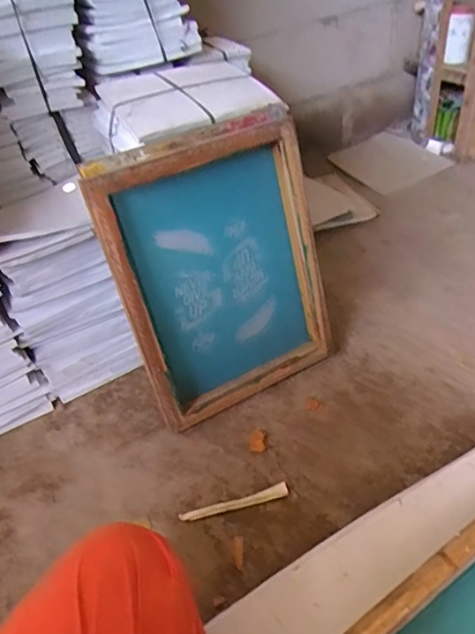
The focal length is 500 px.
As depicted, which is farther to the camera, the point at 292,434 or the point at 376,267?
the point at 376,267

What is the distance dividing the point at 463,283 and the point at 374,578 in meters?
0.683

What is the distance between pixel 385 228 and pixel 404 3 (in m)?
0.608

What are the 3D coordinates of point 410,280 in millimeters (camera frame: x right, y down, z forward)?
(380, -81, 1110)

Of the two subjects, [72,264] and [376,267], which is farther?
[376,267]

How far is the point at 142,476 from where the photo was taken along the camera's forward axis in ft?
2.709

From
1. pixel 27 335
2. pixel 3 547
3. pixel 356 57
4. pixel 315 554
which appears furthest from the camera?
pixel 356 57

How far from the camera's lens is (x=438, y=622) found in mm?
572

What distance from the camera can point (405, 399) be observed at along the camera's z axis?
90.1 cm

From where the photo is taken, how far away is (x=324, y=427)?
0.867 m

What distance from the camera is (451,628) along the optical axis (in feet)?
1.858

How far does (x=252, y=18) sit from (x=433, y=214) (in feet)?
2.102

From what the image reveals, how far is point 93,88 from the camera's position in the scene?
83.2cm

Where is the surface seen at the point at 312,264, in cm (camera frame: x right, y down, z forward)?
(13.3, -9.3, 89.0)

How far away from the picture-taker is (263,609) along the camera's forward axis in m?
0.609

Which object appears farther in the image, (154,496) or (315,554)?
(154,496)

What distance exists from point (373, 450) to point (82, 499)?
0.479m

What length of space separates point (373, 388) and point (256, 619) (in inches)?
17.88

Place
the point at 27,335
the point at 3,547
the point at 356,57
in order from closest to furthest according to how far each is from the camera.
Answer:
the point at 3,547 < the point at 27,335 < the point at 356,57

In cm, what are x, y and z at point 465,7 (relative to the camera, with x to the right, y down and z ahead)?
(55.9, -75.8, 123.5)

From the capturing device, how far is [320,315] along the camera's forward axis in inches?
36.86

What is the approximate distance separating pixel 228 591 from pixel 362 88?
4.337 feet

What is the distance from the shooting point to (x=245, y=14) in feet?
3.700
